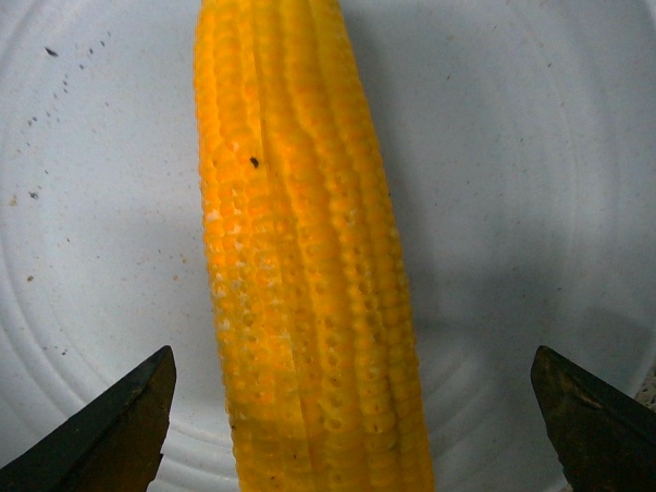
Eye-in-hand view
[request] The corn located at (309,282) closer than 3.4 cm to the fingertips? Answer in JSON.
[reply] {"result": true}
